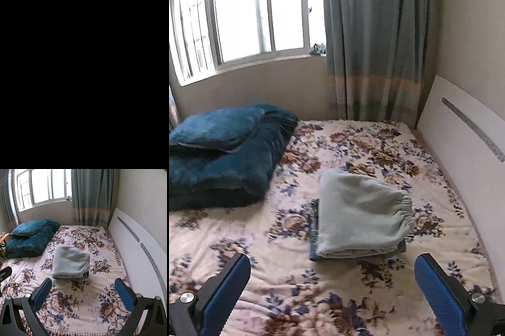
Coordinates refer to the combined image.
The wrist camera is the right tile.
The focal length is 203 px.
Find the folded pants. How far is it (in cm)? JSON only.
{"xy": [360, 215], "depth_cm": 59.0}
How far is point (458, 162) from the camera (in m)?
0.999
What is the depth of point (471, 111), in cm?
85.9
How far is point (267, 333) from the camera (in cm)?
52.9
